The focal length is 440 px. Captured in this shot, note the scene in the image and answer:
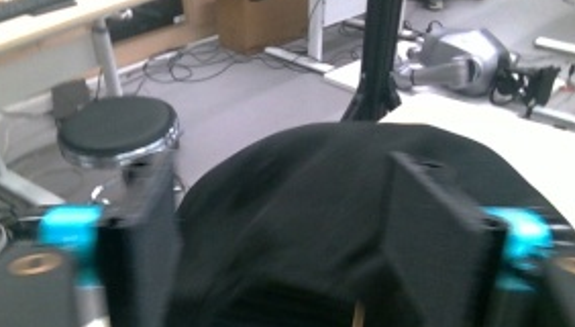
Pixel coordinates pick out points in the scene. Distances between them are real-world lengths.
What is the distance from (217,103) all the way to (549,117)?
1.426 metres

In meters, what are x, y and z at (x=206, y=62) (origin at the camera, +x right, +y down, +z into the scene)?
(-0.489, -0.606, 2.657)

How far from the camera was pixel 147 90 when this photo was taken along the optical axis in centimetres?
232.8

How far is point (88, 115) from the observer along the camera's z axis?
3.852 ft

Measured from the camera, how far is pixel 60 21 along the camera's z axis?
1.184m

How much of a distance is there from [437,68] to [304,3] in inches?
43.49

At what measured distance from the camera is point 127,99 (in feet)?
4.125

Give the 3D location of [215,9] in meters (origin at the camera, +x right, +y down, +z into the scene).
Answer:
(-0.456, -0.958, 2.766)

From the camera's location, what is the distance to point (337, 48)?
105.73 inches

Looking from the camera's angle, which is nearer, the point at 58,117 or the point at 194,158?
the point at 194,158

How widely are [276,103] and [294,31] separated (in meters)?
0.862

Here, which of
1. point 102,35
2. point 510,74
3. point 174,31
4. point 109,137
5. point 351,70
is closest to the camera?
point 109,137

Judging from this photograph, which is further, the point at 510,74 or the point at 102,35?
the point at 510,74

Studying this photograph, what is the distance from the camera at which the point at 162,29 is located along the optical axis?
8.985ft

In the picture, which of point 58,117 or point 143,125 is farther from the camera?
point 58,117

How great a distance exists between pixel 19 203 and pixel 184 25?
1.736 meters

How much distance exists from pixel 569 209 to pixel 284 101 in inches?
69.39

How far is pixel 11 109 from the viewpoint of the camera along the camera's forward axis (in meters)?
2.094

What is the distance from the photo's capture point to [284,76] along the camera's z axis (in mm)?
2458

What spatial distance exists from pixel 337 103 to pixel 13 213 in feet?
4.859

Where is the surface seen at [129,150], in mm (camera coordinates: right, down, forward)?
(-385, -32, 1048)

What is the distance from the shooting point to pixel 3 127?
194.5cm

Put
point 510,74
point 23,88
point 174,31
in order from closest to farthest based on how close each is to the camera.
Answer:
1. point 23,88
2. point 510,74
3. point 174,31
